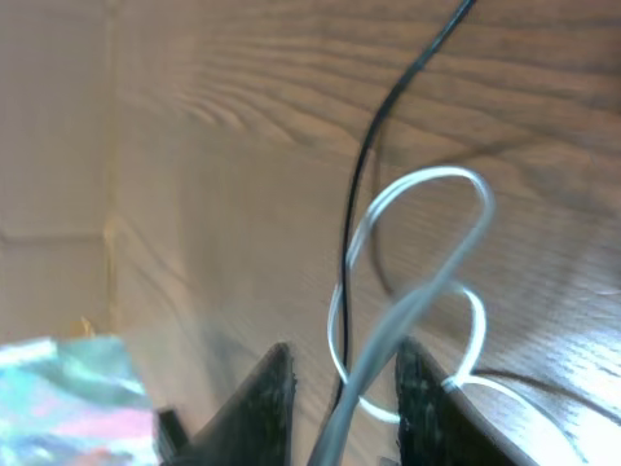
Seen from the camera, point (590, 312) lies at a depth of 145 mm.
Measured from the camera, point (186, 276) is 491 mm away.
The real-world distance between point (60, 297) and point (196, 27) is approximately 608 mm.
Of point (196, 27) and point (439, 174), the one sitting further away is point (196, 27).
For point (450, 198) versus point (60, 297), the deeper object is point (60, 297).
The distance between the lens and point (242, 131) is 356 mm.
